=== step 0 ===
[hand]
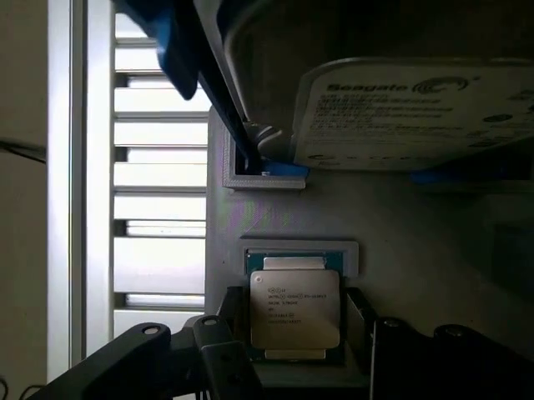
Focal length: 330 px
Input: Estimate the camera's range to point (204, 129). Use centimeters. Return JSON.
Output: {"answer_cm": 17.4}
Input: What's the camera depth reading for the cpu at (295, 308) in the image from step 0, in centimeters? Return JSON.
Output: {"answer_cm": 15.1}
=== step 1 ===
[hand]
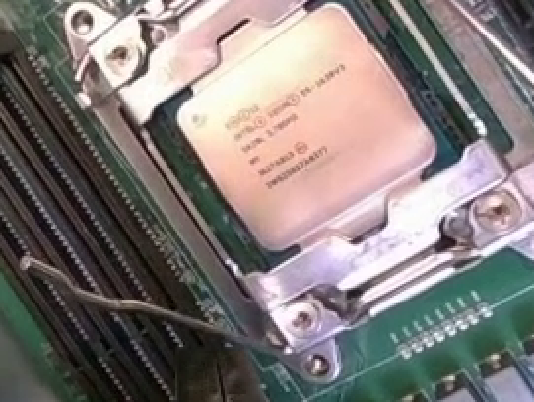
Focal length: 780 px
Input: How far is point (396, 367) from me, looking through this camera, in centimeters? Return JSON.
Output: {"answer_cm": 17.9}
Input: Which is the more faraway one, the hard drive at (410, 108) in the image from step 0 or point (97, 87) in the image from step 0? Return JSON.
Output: {"answer": "point (97, 87) in the image from step 0"}
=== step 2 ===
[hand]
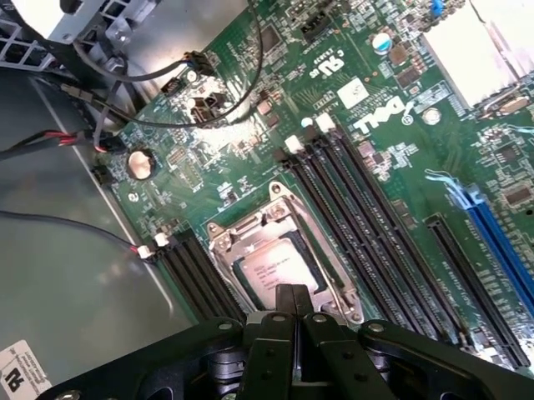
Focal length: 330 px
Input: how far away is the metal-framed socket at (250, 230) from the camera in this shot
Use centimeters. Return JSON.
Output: {"answer_cm": 21.1}
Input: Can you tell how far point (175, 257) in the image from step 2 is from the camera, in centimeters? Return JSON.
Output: {"answer_cm": 24.0}
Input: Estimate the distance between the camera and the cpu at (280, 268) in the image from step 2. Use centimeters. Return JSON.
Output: {"answer_cm": 20.7}
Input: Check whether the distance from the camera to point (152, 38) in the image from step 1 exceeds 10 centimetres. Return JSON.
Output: {"answer": true}
